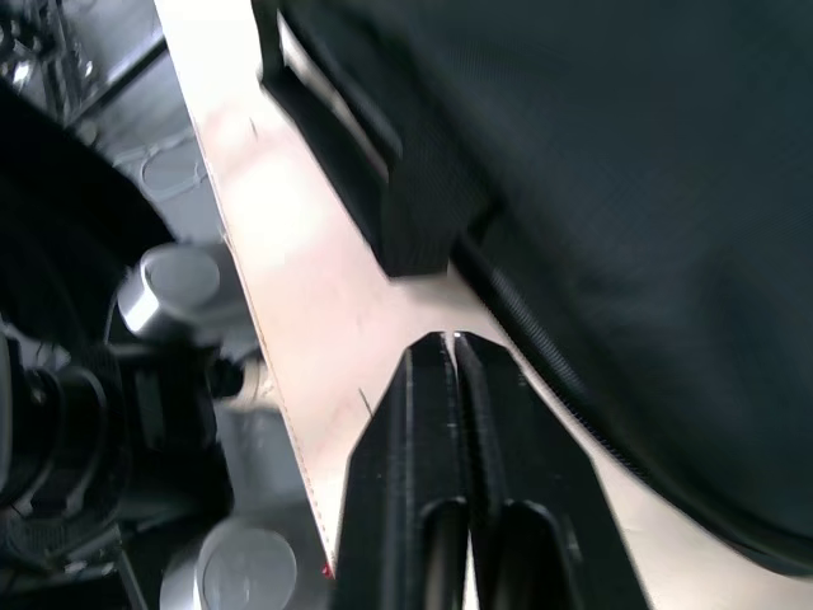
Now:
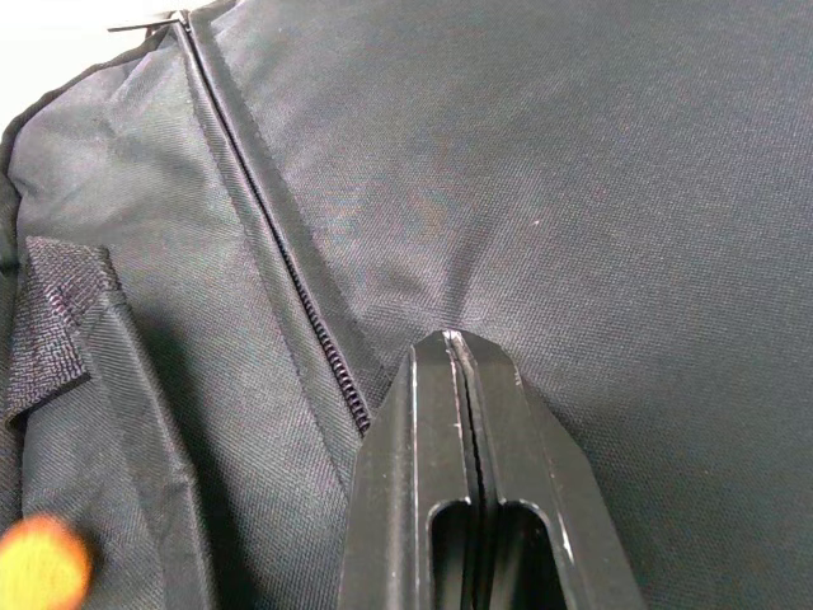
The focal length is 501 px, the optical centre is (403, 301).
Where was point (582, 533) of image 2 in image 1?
on the gripper
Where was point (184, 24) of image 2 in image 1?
out of view
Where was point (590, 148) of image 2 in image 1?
out of view
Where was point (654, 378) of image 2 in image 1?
out of view
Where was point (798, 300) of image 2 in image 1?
out of view
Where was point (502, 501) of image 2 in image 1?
on the gripper
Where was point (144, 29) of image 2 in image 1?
out of view
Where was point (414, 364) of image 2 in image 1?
moved
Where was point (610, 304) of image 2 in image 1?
out of view
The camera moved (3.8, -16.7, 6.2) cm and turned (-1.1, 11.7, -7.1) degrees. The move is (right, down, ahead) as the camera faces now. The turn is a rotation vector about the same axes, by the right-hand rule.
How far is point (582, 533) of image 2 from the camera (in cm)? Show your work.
In image 1: it moves with the camera, so can't triangulate
Depth by eye ≈ 5.7 cm
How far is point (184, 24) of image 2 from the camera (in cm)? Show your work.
In image 1: out of view, so can't triangulate
Depth by eye ≈ 19.9 cm
